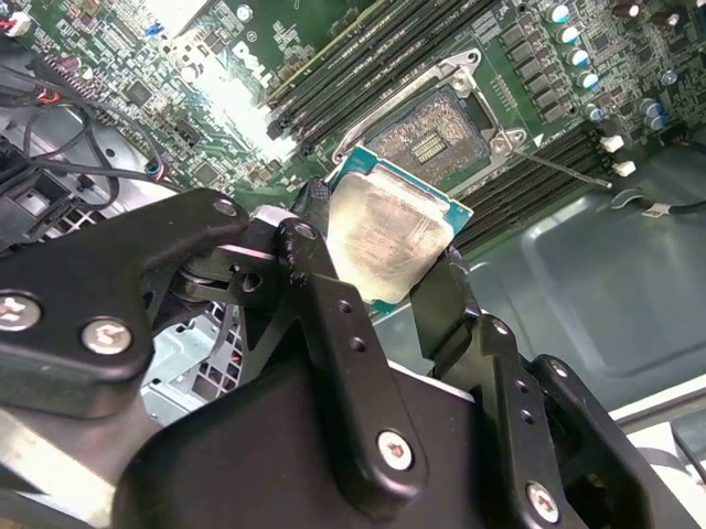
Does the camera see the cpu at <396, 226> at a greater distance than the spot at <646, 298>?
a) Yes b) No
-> b) No
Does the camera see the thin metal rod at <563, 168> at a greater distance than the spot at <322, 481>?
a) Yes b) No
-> a) Yes
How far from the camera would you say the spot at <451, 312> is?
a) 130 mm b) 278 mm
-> a) 130 mm
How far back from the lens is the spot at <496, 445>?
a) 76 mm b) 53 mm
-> a) 76 mm
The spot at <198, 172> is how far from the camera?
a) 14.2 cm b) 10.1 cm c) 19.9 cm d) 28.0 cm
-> d) 28.0 cm
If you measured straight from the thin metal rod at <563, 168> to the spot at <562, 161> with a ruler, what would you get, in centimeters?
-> 0.4 cm
